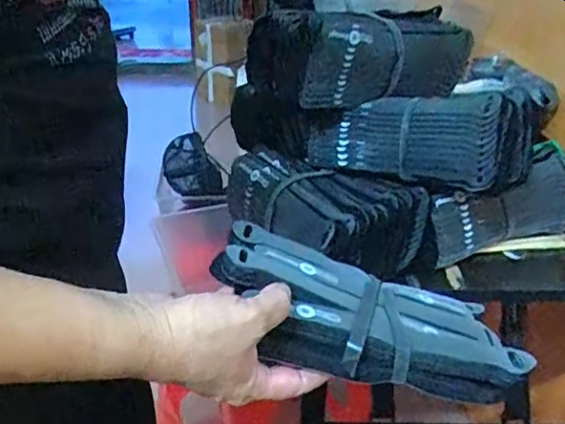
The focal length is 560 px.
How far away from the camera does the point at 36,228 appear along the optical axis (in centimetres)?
46.8

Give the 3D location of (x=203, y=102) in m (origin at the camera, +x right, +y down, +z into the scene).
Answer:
(-0.363, -0.503, 2.549)

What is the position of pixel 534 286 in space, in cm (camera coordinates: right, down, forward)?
(25.6, 7.5, 58.2)

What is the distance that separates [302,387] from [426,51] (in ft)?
1.284

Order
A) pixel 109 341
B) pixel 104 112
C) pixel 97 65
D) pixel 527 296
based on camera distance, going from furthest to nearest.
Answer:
1. pixel 527 296
2. pixel 104 112
3. pixel 97 65
4. pixel 109 341

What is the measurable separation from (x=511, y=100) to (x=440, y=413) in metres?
0.389

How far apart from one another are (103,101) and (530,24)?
106.8 centimetres

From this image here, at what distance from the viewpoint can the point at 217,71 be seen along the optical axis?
2.584m

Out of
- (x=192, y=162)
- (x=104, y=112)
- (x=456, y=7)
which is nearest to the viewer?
(x=104, y=112)

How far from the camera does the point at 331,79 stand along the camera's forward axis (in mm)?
553

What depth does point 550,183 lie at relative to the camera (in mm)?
629

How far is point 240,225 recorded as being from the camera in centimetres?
42.5

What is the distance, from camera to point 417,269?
0.578m

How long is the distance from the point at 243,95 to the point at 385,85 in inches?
6.42

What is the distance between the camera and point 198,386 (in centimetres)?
32.5

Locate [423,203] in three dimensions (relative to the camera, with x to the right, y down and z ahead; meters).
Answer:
(0.139, -0.008, 0.559)

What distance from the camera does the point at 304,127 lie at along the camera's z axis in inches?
24.15

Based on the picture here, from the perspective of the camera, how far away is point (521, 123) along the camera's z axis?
54.3 cm

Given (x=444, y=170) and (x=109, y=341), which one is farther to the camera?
(x=444, y=170)

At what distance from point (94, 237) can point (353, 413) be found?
38.9 cm

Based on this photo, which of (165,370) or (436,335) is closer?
(165,370)

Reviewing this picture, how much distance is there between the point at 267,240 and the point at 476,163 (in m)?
0.221

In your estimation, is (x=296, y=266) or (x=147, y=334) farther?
(x=296, y=266)
